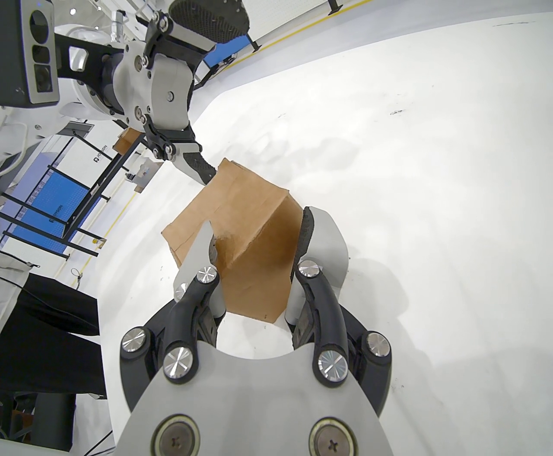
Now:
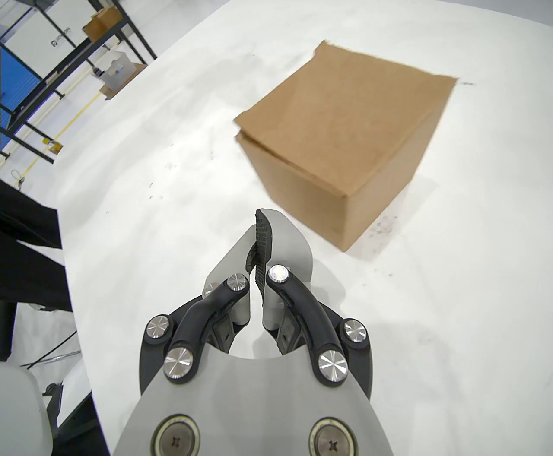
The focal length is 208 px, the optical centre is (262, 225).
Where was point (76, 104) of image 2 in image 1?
[120, 203]
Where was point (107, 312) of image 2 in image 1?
hidden
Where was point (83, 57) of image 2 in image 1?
[117, 167]
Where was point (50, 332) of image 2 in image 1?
[108, 420]
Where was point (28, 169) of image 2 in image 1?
[85, 266]
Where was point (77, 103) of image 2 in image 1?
[121, 202]
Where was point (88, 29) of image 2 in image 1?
[116, 147]
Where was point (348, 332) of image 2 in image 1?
on the gripper
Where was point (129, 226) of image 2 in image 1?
[149, 305]
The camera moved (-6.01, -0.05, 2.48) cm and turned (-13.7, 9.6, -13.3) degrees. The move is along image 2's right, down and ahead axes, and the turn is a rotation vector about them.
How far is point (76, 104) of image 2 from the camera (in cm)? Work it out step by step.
Match in image 1: (120, 203)
Lens distortion: too large to triangulate
Estimated depth ≈ 217.8 cm
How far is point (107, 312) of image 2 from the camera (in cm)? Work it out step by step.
Match in image 1: hidden, so can't triangulate
Estimated depth ≈ 21.0 cm
